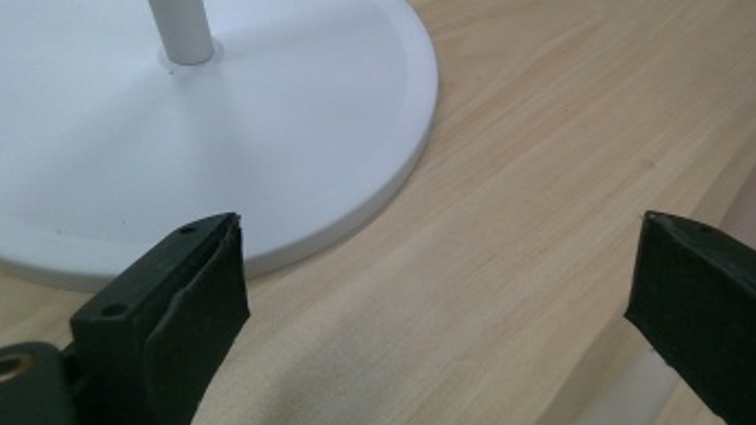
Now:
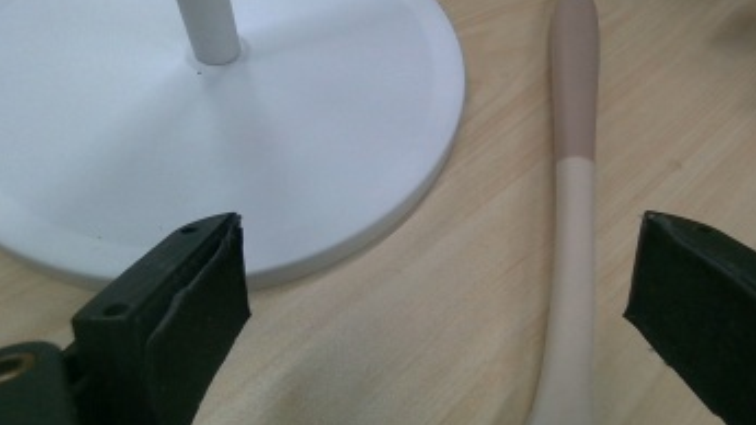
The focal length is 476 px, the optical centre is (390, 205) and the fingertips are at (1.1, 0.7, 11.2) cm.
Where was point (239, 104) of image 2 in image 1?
[212, 103]
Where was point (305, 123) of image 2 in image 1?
[278, 121]
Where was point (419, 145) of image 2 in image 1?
[391, 142]
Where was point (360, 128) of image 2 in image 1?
[332, 125]
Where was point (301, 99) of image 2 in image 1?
[274, 98]
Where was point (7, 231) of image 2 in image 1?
out of view
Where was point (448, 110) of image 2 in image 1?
[420, 109]
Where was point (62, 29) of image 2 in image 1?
[32, 31]
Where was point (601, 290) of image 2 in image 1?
[575, 285]
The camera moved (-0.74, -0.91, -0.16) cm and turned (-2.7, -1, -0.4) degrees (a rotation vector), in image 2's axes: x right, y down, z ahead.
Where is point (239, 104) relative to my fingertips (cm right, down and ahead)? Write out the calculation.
Match in image 1: (212, 103)
Lens distortion: small
Corrected for the turn = (212, 103) rotated by (2.7, 1, 0.4) degrees = (220, 79)
Parallax in y = 79 - 104 = -25 px
Pixels from centre = 79 - 205 = -126 px
Depth = (focal length · move down - pixels from centre · move ahead) / parallax = (476 · (-0.91) - (-126) · (-0.16)) / (-25) = (-433.16 - 20.16) / (-25) = -453.32 / (-25) = 18.1 cm
Right of the camera = (x - centre x) · depth / focal length = (239 - 390) · 18.1 / 476 = -5.7 cm
Down from the camera = (y - centre y) · depth / focal length = (104 - 205) · 18.1 / 476 = -3.8 cm
From the fingertips = (right, down, depth) - fingertips = (-5.7, -3.8, 18.1) - (1.1, 0.7, 11.2) = (-6.8, -4.5, 6.9) cm
Between the fingers? no
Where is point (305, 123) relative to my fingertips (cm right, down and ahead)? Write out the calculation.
Match in image 1: (278, 121)
Lens distortion: small
Corrected for the turn = (278, 121) rotated by (2.7, 1, 0.4) degrees = (286, 97)
Parallax in y = 97 - 123 = -26 px
Pixels from centre = 97 - 205 = -108 px
Depth = (focal length · move down - pixels from centre · move ahead) / parallax = (476 · (-0.91) - (-108) · (-0.16)) / (-26) = (-433.16 - 17.28) / (-26) = -450.44 / (-26) = 17.3 cm
Right of the camera = (x - centre x) · depth / focal length = (305 - 390) · 17.3 / 476 = -3.1 cm
Down from the camera = (y - centre y) · depth / focal length = (123 - 205) · 17.3 / 476 = -3.0 cm
From the fingertips = (right, down, depth) - fingertips = (-3.1, -3.0, 17.3) - (1.1, 0.7, 11.2) = (-4.2, -3.7, 6.1) cm
Between the fingers? no
